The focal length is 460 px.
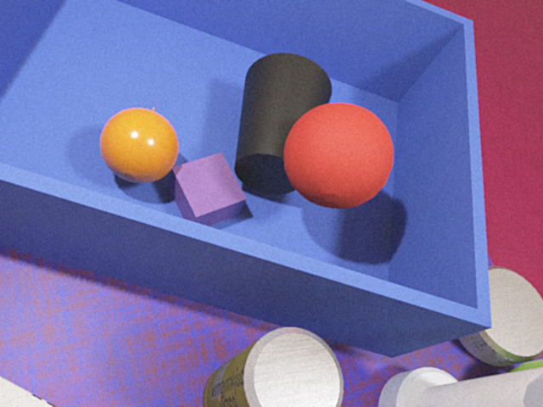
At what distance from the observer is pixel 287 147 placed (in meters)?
0.330

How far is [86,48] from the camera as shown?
442 millimetres

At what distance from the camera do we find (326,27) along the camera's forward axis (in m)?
0.467

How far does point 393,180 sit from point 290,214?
12.7 centimetres

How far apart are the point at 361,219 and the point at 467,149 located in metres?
0.120

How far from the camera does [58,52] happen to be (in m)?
0.430

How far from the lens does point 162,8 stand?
481 millimetres

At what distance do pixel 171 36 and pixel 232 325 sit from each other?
30.9cm

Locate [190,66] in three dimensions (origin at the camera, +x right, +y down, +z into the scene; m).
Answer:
(-0.084, -0.142, 0.470)

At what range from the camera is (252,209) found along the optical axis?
41.5 centimetres

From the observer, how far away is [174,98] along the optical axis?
446mm

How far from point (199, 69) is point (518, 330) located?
386 millimetres

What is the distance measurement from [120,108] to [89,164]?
66mm

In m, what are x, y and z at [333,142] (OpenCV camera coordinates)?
(0.041, -0.041, 0.303)

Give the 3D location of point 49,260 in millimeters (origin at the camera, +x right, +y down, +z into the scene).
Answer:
(-171, 44, 345)

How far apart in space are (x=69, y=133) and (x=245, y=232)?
17.8 centimetres

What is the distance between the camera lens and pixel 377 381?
0.380 m

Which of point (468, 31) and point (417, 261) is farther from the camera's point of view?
point (468, 31)

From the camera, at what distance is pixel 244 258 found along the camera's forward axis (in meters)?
0.271
